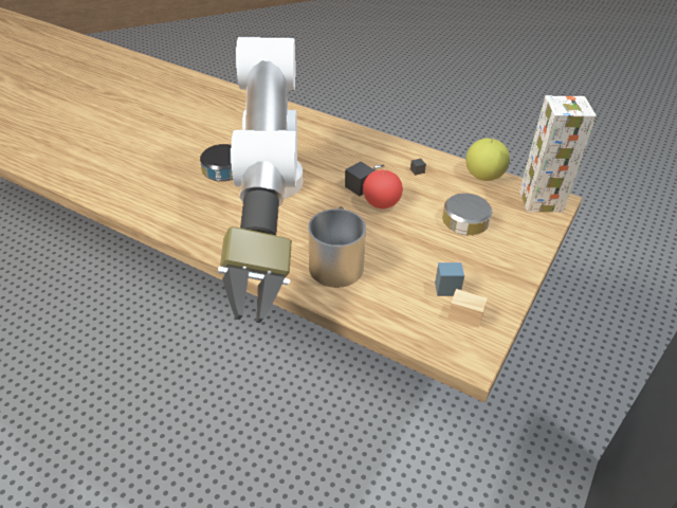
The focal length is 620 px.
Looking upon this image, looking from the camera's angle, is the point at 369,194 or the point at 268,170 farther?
the point at 369,194

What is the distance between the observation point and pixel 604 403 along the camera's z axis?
1753 mm

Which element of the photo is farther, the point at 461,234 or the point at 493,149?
the point at 493,149

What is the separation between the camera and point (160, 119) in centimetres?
135.2

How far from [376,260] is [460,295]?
16.8cm

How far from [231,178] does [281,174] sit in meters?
0.31

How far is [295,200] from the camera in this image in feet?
3.78

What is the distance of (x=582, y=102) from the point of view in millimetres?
1033

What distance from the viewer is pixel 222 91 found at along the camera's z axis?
4.742ft

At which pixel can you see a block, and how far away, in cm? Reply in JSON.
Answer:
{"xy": [449, 278], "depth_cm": 95.4}

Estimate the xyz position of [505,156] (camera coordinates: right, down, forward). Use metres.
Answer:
(0.313, -0.184, 1.161)

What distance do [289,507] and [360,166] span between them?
34.52 inches

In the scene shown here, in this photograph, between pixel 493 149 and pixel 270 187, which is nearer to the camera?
pixel 270 187

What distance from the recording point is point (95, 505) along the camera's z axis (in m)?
1.52

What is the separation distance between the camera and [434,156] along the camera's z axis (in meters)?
1.27

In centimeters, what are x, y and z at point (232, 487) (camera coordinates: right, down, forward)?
(-26.6, 58.4, 155.7)

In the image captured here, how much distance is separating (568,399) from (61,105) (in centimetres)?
152.1

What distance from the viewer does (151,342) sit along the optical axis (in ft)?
6.20

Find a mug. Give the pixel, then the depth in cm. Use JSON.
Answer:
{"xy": [336, 259], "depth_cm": 94.8}
